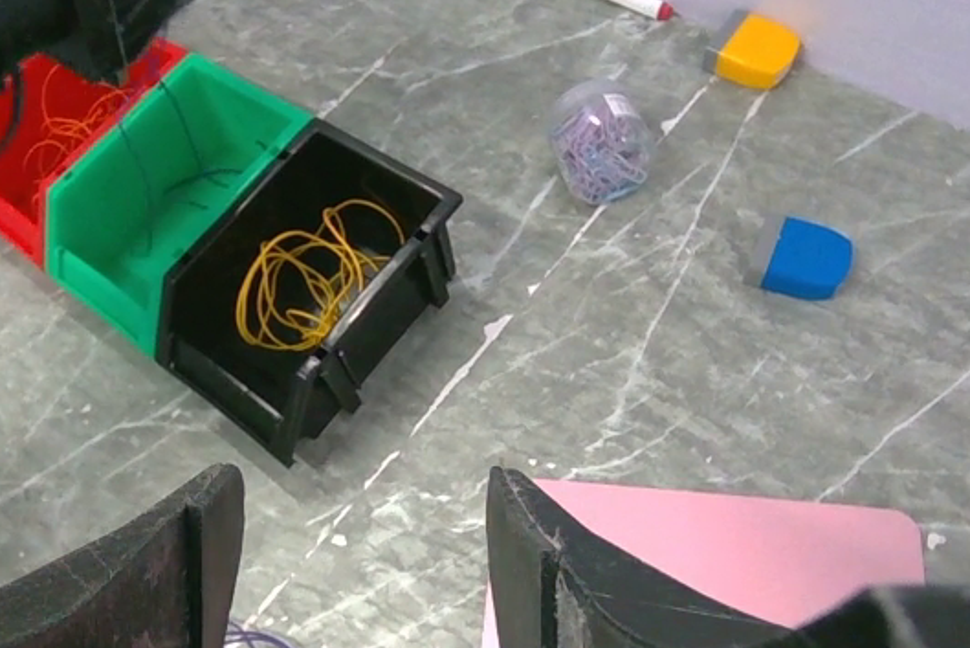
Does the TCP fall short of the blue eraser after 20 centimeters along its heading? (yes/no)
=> Yes.
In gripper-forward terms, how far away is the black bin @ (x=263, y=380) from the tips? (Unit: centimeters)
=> Approximately 25.5 centimeters.
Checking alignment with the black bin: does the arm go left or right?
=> Left, judging by the image.
